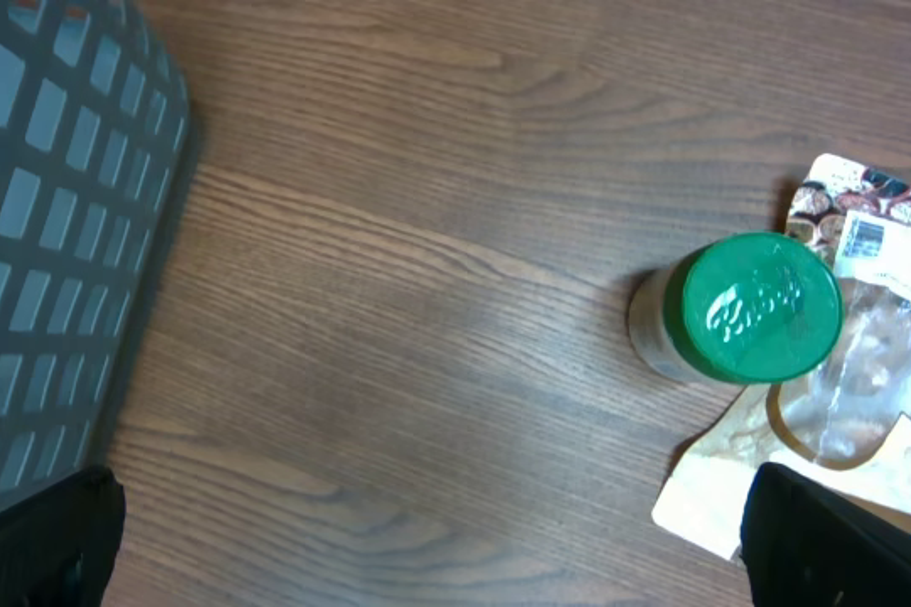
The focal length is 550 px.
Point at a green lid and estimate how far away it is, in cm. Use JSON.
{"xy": [753, 295], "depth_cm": 23.1}
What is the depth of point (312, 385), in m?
0.330
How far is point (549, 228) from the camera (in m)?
0.328
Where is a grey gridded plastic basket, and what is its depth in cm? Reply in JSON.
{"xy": [32, 162], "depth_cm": 20.6}
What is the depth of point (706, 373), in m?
0.237
